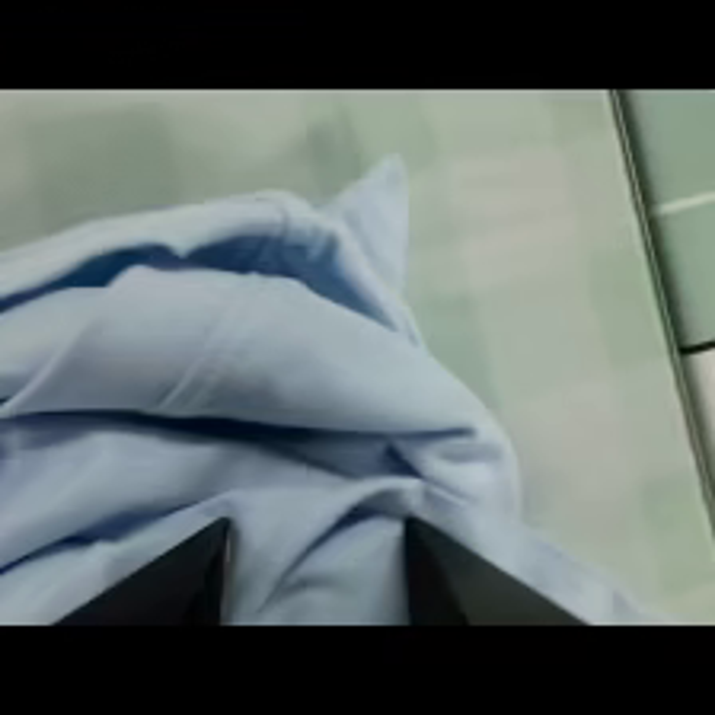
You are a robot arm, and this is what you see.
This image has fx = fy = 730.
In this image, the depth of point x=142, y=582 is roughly 14.6 centimeters.
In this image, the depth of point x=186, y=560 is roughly 16.0 centimeters.
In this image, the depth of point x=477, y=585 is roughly 14.8 centimeters.
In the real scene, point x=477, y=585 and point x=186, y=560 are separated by 6.2 centimeters, point to point.
